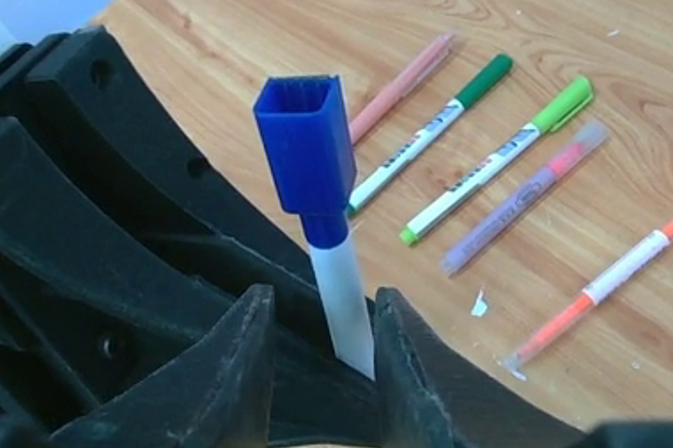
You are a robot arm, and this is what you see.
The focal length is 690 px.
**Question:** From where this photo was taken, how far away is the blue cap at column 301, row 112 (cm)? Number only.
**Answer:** 11.3

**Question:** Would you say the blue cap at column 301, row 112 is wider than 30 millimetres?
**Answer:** No

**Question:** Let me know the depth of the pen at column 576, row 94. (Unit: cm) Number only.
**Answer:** 39.3

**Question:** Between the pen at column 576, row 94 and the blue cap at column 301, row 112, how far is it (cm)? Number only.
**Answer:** 31.9

